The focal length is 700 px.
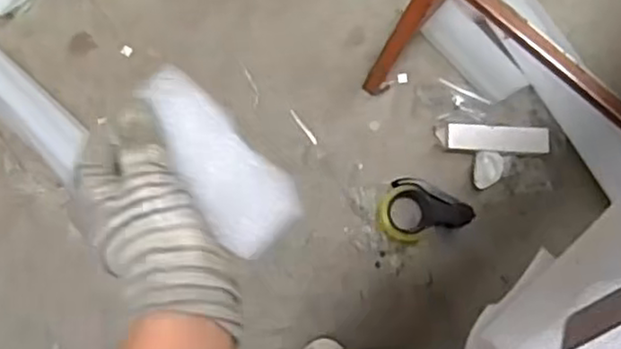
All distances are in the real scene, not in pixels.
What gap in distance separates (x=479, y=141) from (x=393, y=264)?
0.910ft

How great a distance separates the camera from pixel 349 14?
135.8 centimetres

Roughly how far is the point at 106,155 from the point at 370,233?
957 mm

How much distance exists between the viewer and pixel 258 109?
1.308 metres

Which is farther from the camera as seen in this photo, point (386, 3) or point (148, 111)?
point (386, 3)

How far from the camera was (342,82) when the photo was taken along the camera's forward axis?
1340 millimetres

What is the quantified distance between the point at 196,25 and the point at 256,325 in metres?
0.581

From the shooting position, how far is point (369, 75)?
4.296 feet

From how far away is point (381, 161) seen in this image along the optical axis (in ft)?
4.311

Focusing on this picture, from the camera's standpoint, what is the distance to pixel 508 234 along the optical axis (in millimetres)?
1314

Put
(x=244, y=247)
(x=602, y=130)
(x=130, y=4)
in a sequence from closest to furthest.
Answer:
(x=244, y=247)
(x=602, y=130)
(x=130, y=4)

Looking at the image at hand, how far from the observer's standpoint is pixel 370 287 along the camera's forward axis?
1.291 m

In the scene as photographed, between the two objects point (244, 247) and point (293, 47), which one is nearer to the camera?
point (244, 247)

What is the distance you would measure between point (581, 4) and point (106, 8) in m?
0.944

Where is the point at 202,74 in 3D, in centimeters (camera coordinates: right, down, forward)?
(-20.7, -19.3, 132.4)

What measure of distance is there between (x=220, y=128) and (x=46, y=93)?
1070 millimetres

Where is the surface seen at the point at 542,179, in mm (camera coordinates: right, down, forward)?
(433, 10, 1305)

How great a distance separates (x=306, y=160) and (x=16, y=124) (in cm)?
55.2

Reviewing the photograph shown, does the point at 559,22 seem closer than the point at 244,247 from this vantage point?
No

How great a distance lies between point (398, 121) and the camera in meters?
1.334

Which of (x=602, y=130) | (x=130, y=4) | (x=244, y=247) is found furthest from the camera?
(x=130, y=4)

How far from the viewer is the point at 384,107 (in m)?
1.340

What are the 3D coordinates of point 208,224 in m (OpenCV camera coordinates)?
(-0.052, 0.026, 0.356)
